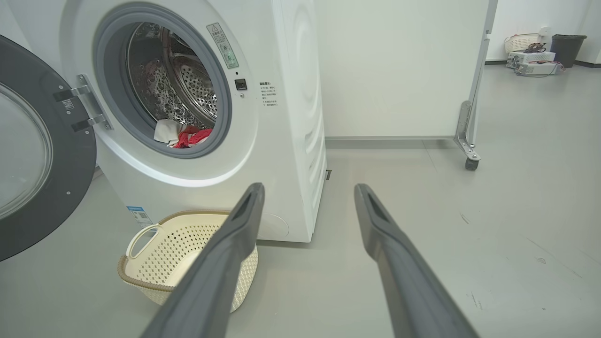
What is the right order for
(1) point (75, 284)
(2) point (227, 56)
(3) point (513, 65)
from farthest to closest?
(3) point (513, 65) > (1) point (75, 284) > (2) point (227, 56)

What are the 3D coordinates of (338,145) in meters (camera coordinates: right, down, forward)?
(0.197, -0.220, 1.209)

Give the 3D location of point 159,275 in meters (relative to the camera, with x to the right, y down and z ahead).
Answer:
(-0.356, 0.221, 0.577)

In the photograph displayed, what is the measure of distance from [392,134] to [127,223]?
114.6cm

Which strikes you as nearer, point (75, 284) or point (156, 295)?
point (156, 295)

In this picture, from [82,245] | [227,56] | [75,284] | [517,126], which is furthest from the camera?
[517,126]

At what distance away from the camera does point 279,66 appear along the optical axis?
400 millimetres

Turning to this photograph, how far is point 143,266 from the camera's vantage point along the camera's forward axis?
0.538 m

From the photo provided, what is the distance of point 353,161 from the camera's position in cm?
107.4

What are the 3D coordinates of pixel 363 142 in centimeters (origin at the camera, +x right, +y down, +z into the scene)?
(32.6, -23.4, 121.6)

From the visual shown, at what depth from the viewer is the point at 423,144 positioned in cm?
114.1

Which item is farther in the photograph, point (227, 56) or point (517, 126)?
point (517, 126)

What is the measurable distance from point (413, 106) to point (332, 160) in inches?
16.03

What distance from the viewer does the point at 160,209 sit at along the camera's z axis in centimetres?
67.6

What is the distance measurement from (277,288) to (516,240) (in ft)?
2.173

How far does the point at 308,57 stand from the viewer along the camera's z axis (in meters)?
0.597

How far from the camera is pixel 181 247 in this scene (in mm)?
654

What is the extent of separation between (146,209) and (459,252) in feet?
2.942

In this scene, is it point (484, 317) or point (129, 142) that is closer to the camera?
point (484, 317)

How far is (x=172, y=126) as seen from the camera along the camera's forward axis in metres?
0.613

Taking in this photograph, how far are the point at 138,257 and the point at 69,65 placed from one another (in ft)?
1.485

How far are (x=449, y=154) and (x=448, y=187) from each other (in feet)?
0.877

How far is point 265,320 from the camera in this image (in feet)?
1.704
